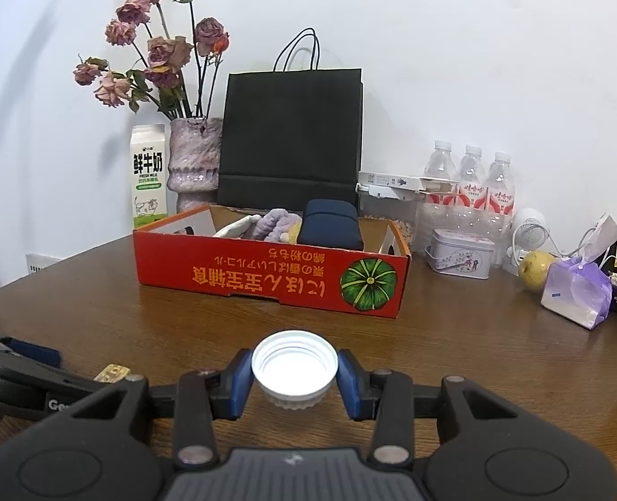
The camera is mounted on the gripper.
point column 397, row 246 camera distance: 42.2 cm
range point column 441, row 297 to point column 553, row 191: 40.9 cm
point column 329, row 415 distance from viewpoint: 20.4 cm
